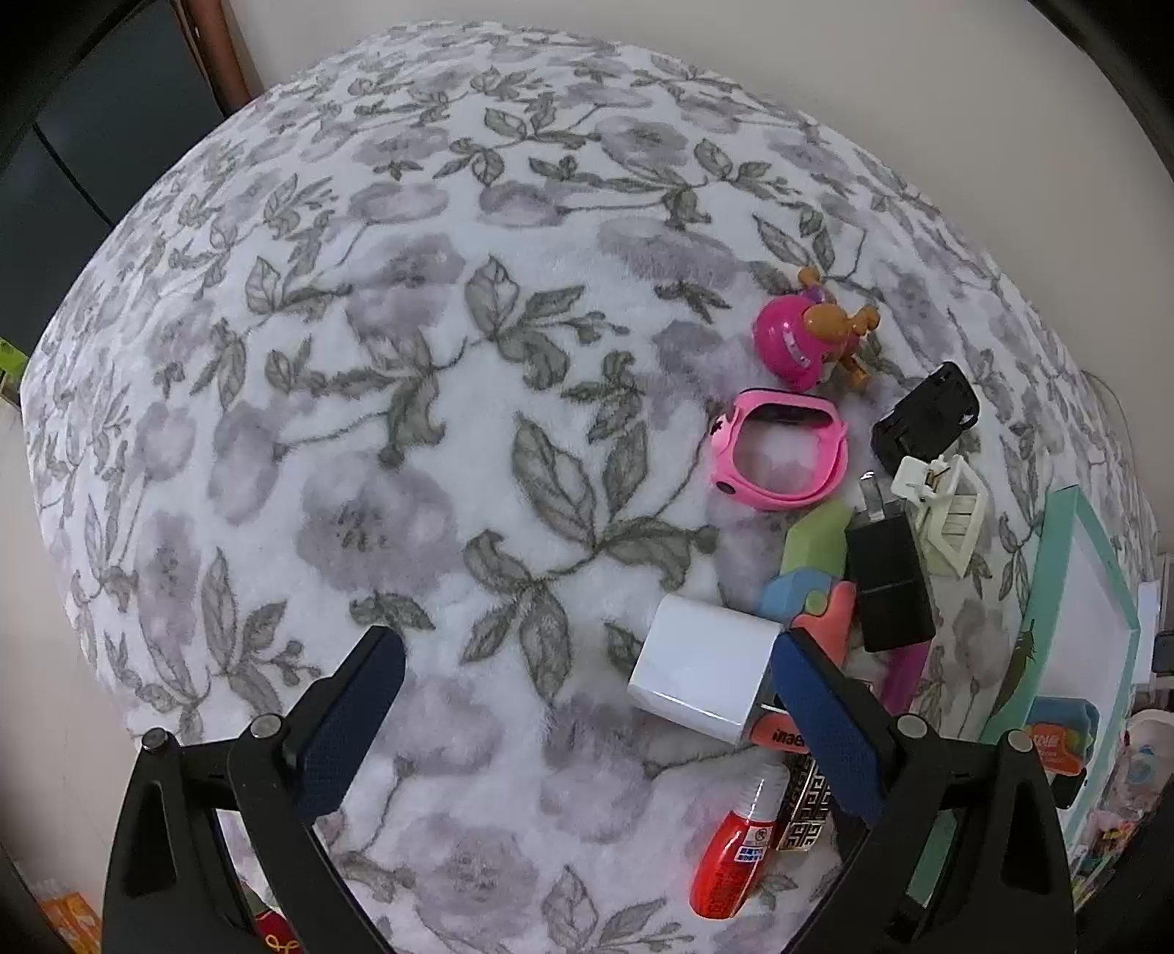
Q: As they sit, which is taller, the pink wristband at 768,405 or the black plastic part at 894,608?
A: The black plastic part is taller.
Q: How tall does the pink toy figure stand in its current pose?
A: It stands 4.3 centimetres high.
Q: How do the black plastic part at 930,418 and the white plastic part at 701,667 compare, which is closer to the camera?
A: The white plastic part is closer.
